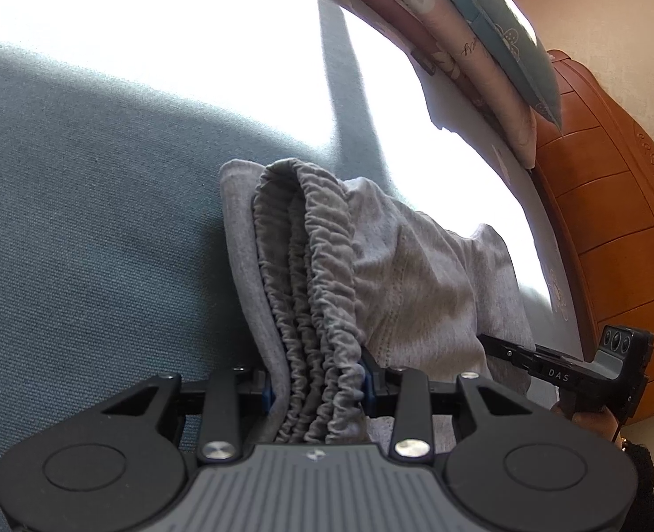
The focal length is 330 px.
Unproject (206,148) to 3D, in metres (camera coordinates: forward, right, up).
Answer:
(0.172, -0.069, 0.068)

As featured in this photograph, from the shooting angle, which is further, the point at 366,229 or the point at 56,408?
the point at 366,229

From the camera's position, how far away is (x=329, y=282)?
0.413ft

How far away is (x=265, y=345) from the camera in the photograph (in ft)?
0.388

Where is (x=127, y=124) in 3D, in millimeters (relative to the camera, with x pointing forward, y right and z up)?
(143, -106, 77)

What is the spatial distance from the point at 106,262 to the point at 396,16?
0.891 meters

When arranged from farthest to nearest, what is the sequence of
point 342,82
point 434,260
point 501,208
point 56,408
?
point 501,208 > point 342,82 > point 434,260 > point 56,408

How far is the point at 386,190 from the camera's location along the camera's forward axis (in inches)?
10.96

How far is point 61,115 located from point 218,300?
0.437ft

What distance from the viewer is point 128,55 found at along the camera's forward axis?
0.154 metres

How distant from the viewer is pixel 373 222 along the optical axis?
189 millimetres

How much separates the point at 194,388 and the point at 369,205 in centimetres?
14.3

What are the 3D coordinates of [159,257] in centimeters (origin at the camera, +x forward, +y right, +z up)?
(13.5, -7.5, 0.4)

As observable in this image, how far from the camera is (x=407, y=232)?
0.655 ft

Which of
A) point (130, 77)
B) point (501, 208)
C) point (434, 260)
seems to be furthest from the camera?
point (501, 208)

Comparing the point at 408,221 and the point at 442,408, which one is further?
the point at 408,221

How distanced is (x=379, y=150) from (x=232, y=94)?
155 millimetres

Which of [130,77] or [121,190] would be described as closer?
[121,190]

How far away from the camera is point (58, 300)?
0.324 ft

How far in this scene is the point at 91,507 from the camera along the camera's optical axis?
33mm

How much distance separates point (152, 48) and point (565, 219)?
1.353 m

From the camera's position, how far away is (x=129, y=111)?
0.145 m

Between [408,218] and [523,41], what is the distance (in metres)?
0.947
